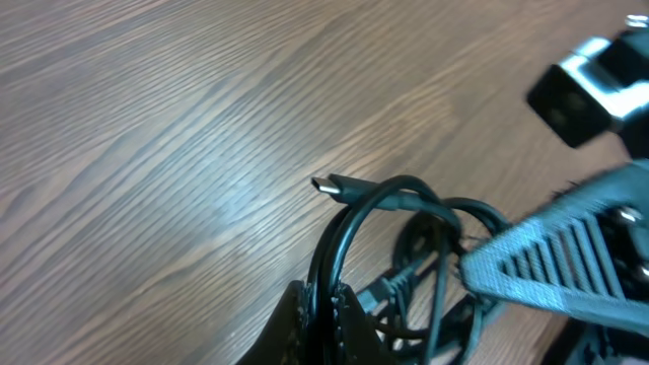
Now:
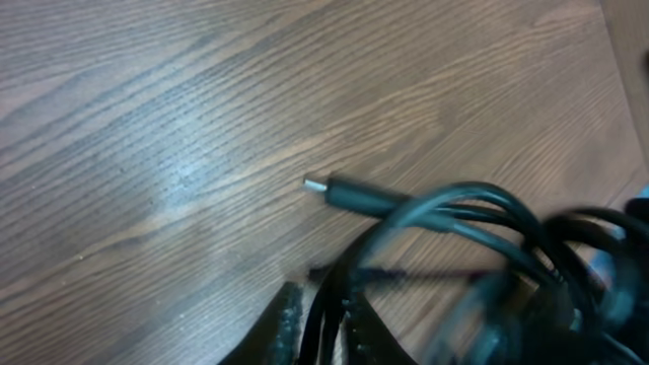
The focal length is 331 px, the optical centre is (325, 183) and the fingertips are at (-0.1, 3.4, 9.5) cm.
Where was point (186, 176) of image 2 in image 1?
[218, 208]
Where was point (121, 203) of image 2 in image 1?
[166, 240]
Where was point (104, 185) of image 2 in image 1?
[151, 226]
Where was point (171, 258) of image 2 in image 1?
[216, 282]
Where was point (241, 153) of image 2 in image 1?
[264, 179]
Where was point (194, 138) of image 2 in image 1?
[220, 173]
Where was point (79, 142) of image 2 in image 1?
[127, 193]
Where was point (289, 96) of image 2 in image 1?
[299, 120]
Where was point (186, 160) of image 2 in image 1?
[216, 194]
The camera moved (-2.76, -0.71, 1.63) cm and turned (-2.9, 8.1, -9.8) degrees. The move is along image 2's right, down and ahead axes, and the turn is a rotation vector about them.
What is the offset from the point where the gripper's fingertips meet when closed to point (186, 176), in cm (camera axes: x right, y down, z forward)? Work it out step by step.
Match in image 1: (218, 208)
Lens distortion: small
With the camera's turn undone = (218, 208) rotated by (2.9, -8.1, 9.8) degrees = (162, 168)
Shift in x = 162 − 186 = -24 px
Pixels from centre = 162 − 325 = -163 px
Depth = (focal length × move right − pixels from centre × move ahead) / shift = (331 × (-2.76) − (-163) × 1.63) / (-24) = (-913.56 − (-265.69)) / (-24) = -647.87 / (-24) = 27.0 cm
Right of the camera ≈ -11.5 cm
Down from the camera ≈ -0.5 cm
Offset = (right, down, depth) − fingertips = (-11.5, -0.5, 27.0) − (-0.1, 3.4, 9.5) = (-11.4, -3.9, 17.5) cm
Between the fingers? no
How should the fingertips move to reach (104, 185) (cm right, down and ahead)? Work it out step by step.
Match in image 1: (151, 226)
Lens distortion: small
With the camera's turn undone = (151, 226) rotated by (2.9, -8.1, 9.8) degrees = (83, 175)
Shift in x = 83 − 104 = -21 px
Pixels from centre = 83 − 325 = -242 px
Depth = (focal length × move right − pixels from centre × move ahead) / shift = (331 × (-2.76) − (-242) × 1.63) / (-21) = (-913.56 − (-394.46)) / (-21) = -519.1 / (-21) = 24.7 cm
Right of the camera = (x − centre x) × depth / focal length = (104 − 325) × 24.7 / 331 = -16.5 cm
Down from the camera = (y − centre y) × depth / focal length = (185 − 183) × 24.7 / 331 = 0.1 cm
Offset = (right, down, depth) − fingertips = (-16.5, 0.1, 24.7) − (-0.1, 3.4, 9.5) = (-16.4, -3.3, 15.2) cm
Between the fingers? no
